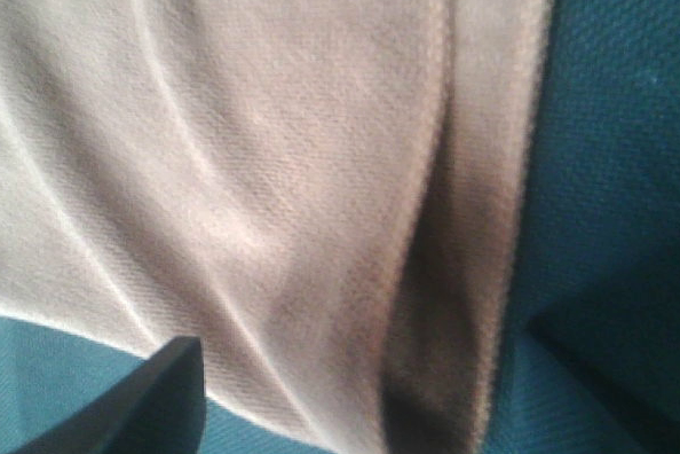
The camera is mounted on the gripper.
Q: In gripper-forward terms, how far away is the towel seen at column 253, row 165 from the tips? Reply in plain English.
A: The approach-axis offset between the TCP and the towel seen at column 253, row 165 is 0.038 m.
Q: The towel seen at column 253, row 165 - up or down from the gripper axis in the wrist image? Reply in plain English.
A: To be aimed dead at the towel seen at column 253, row 165, I should move in my camera view up.
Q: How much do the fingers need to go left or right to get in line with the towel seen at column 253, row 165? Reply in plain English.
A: The off-center distance of the towel seen at column 253, row 165 from the gripper centerline is 0.025 m to the left.
